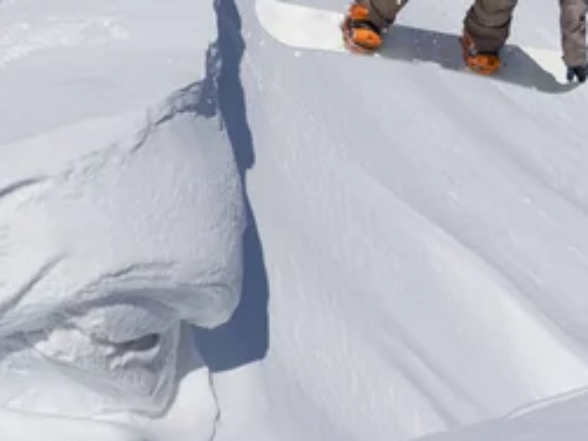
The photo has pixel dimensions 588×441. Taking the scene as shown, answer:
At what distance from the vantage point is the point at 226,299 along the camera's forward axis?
8.34 meters

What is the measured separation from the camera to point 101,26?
923 centimetres

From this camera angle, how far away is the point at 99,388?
805cm

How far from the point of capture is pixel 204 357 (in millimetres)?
9025

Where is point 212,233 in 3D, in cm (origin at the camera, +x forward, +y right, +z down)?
(813, -54, 8)

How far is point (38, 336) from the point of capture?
779 centimetres

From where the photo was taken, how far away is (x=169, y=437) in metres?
8.39

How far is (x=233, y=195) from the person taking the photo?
8.62m

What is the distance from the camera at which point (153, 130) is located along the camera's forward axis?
26.6ft

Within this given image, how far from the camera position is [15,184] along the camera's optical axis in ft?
24.1
